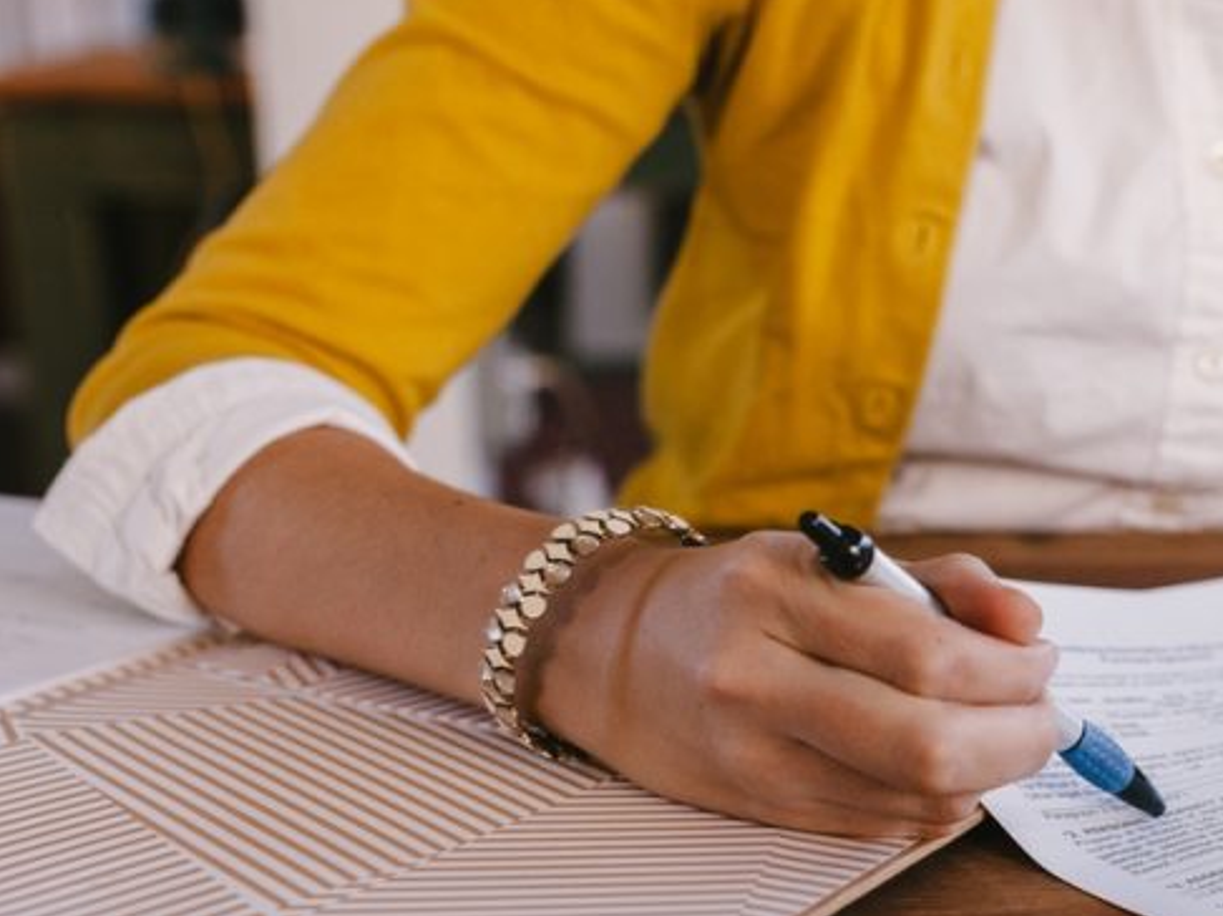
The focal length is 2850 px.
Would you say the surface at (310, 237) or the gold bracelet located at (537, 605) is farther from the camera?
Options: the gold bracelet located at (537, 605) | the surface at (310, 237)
the surface at (310, 237)
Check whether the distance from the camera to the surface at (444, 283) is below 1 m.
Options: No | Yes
Yes
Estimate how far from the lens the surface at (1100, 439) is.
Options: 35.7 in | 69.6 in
35.7 in
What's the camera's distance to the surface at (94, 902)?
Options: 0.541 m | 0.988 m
0.541 m
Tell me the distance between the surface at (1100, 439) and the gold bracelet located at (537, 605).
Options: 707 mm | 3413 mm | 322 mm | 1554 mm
322 mm
